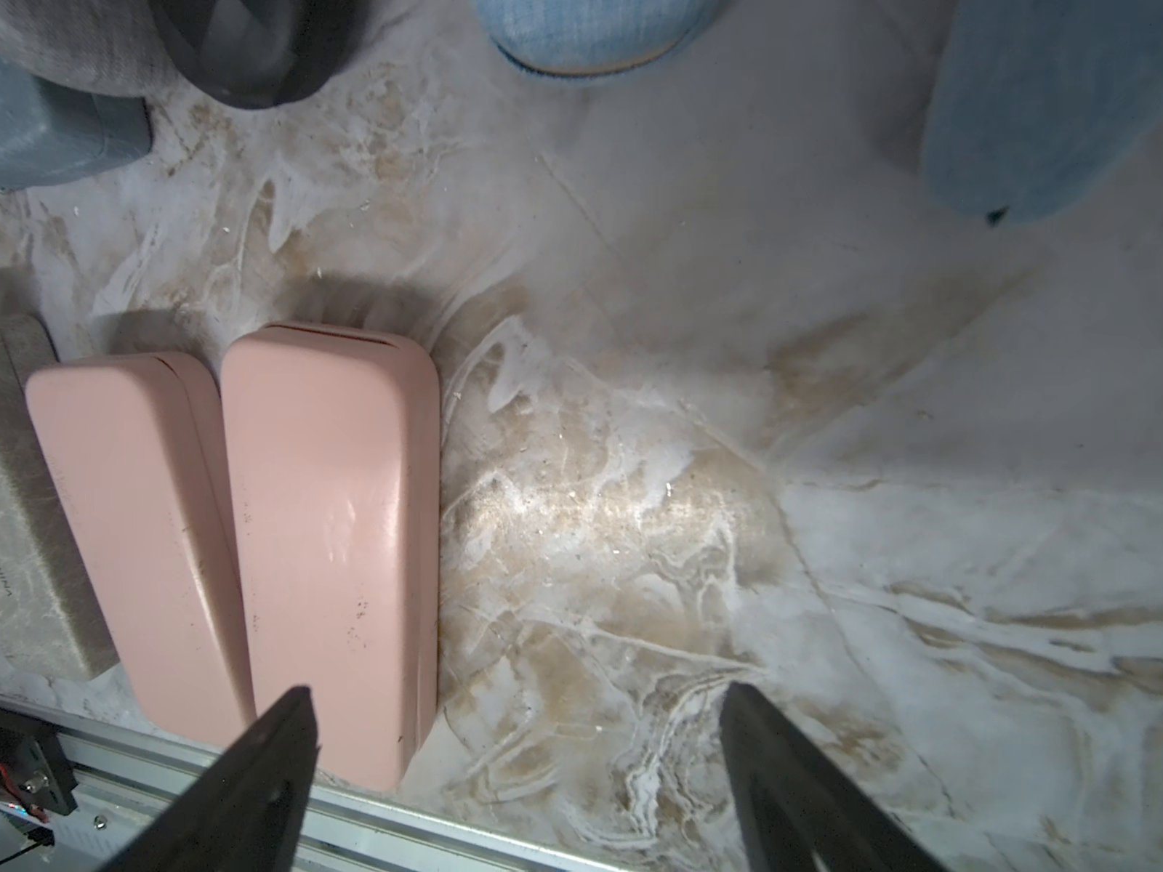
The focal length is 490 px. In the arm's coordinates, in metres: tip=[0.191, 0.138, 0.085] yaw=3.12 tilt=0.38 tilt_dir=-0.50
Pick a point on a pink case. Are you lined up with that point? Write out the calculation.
Pink case: at (333, 542)
Going straight down, the gripper lands at: (602, 533)
Gap right in the image: about -0.081 m
Gap up in the image: about -0.002 m
Image right, in the arm's axes = (cos(yaw), sin(yaw)) = (cos(3.12), sin(3.12)) = (-1.000, 0.022)
Image up, in the arm's axes = (-sin(yaw), cos(yaw)) = (-0.022, -1.000)
Move = gap right * image right + gap up * image up = -0.081 * (-1.000, 0.022) + (-0.002) * (-0.022, -1.000) = (0.081, 0.000) m
Target = tip + move = (0.191, 0.138) + (0.081, 0.000) = (0.272, 0.138) m
Distance to move = sqrt(0.081^2 + 0.000^2) = 0.081 m
Lined up (within 0.02 m)? 0.081 >= 0.02, so no
